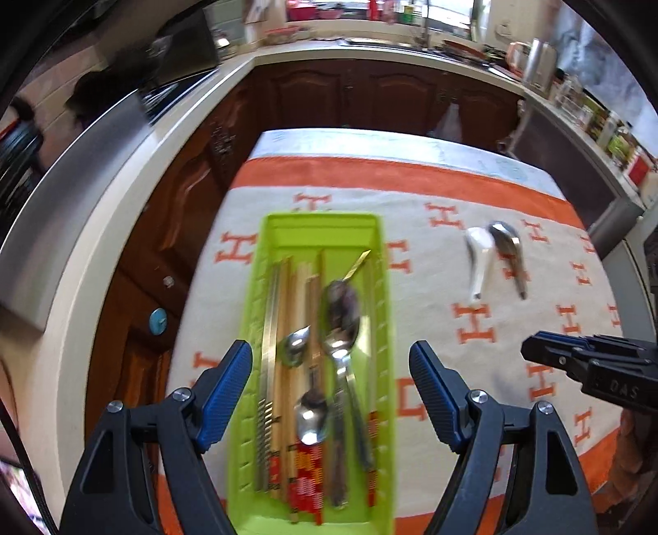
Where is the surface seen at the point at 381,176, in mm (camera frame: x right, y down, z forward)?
(78, -149, 341)

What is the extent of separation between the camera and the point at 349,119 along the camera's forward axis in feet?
2.715

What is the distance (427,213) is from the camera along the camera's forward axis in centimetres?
30.4

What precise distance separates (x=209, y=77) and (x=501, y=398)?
0.851m

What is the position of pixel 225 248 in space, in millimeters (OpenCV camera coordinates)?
(-121, -36, 282)

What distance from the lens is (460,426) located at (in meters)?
0.062

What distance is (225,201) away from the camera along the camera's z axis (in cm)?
32.3

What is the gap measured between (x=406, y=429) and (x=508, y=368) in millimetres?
127

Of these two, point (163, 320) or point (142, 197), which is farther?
point (163, 320)

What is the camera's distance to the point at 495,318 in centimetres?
23.1

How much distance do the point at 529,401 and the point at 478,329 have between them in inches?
4.16

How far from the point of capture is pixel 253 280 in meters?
0.210

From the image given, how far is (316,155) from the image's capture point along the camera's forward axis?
376mm

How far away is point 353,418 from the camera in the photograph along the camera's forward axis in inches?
7.42

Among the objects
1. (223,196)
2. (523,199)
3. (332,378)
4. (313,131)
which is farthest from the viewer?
(223,196)

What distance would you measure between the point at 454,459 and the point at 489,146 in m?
1.221

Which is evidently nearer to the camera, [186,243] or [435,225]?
[435,225]

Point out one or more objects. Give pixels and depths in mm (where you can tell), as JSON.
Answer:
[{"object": "lime-green utensil tray", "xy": [288, 224], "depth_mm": 255}, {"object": "white countertop", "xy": [103, 230]}, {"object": "large spoon", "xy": [344, 312], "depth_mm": 207}, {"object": "white spoon", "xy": [477, 259], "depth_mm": 263}]
